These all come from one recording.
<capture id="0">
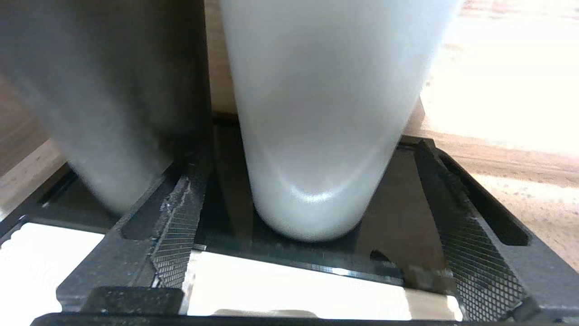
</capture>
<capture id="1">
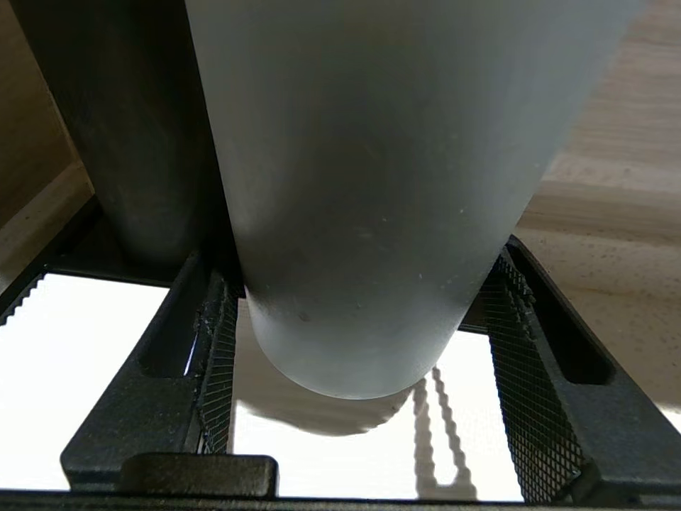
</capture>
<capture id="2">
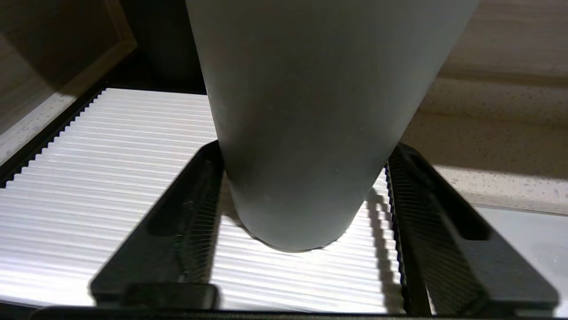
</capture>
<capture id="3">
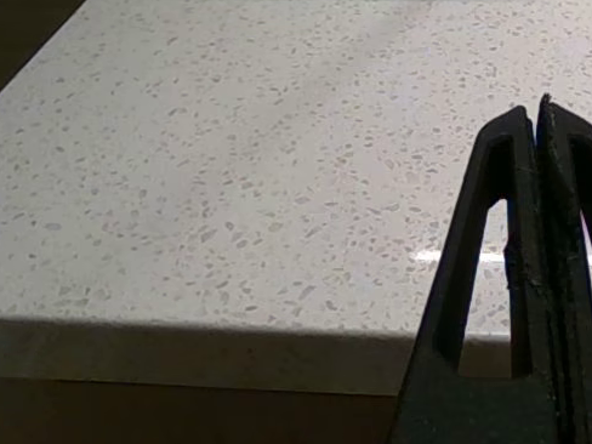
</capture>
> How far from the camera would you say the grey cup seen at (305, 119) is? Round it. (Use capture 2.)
around 3 inches
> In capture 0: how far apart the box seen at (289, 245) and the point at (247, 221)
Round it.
around 1 inch
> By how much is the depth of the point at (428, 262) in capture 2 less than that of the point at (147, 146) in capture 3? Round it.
12 inches
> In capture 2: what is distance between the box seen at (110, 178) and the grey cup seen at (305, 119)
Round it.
around 5 inches
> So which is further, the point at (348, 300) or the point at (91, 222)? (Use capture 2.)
the point at (91, 222)
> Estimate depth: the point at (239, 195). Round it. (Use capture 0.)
around 6 inches
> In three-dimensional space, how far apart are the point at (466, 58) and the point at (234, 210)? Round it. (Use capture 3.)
around 6 inches
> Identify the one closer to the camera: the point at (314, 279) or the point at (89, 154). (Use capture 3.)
the point at (314, 279)
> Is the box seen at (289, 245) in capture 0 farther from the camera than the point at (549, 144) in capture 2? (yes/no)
no
